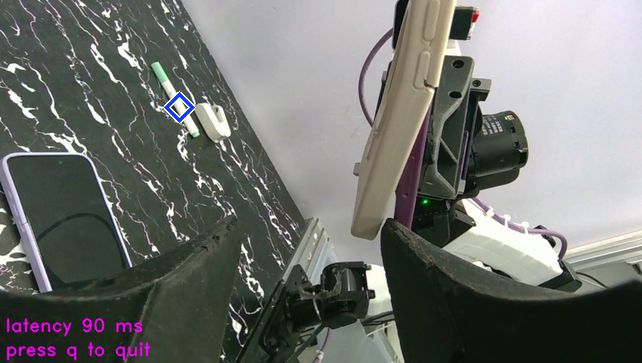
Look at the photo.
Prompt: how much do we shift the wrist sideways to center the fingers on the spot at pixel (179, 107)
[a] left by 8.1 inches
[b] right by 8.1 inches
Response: a

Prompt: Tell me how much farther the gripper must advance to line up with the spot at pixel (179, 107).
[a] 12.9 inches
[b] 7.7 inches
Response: a

